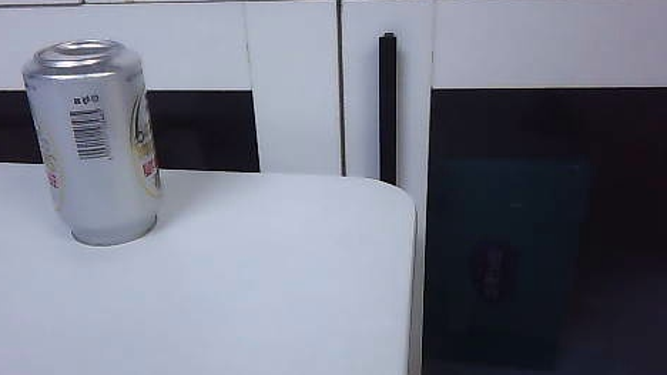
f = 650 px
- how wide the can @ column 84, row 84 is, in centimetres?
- About 6.4 cm.
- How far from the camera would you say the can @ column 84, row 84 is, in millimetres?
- About 355 mm.
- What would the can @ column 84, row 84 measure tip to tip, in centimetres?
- About 12.3 cm.
